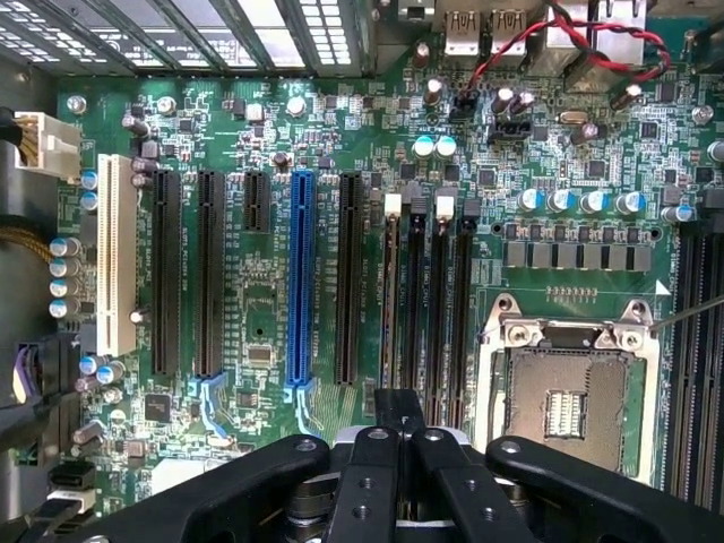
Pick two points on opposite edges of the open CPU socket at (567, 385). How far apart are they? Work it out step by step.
Actual span ≈ 7.7 cm
Edges: (477, 379), (656, 392)
Span in pixels = sqrt((656 - 477)^2 + (392 - 379)^2) = 179 px
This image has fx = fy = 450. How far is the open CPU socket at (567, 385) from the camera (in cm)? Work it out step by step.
Distance from the camera = focal length * actual span / span in pixels = 450 * 7.7 / 179 = 19.4 cm
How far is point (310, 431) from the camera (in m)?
0.189
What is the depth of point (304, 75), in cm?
19.3
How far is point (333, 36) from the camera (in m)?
0.157
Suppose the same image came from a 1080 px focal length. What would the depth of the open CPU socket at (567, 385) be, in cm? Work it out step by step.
Distance from the camera = focal length * actual span / span in pixels = 1080 * 7.7 / 179 = 46.5 cm
